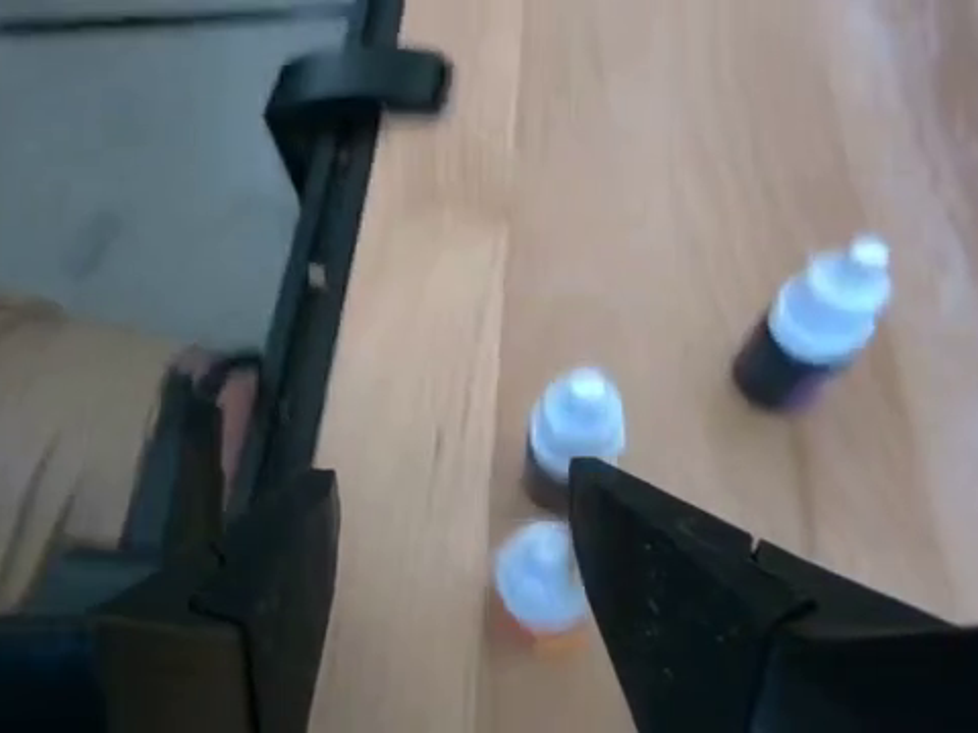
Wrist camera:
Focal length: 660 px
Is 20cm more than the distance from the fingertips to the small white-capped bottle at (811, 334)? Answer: yes
